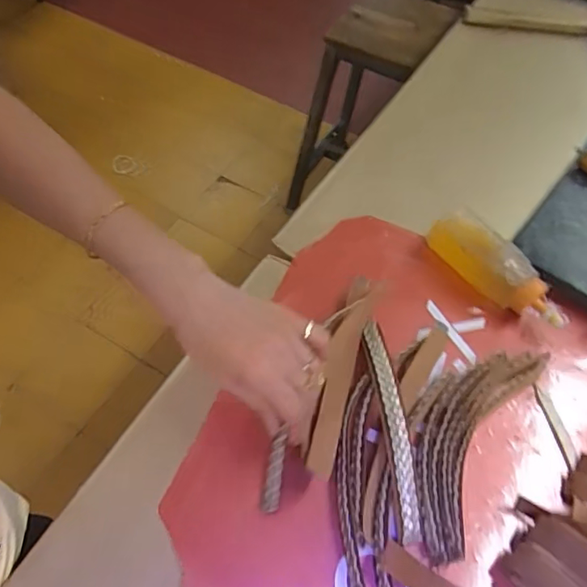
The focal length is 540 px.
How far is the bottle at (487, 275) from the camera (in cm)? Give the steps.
Edge pixels: (442, 218), (561, 325)
True span ≈ 14.8 cm
Span in the image = √((561 − 442)² + (325 − 218)²) = 160 px
Depth = focal length × true span ÷ span in the image = 540 × 14.8 ÷ 160 = 50.0 cm
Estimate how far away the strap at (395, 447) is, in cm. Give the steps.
Edge pixels: (372, 320), (416, 543)
True span ≈ 17.6 cm
Span in the image = √((416 − 372)² + (543 − 320)²) = 227 px
Depth = focal length × true span ÷ span in the image = 540 × 17.6 ÷ 227 = 41.9 cm
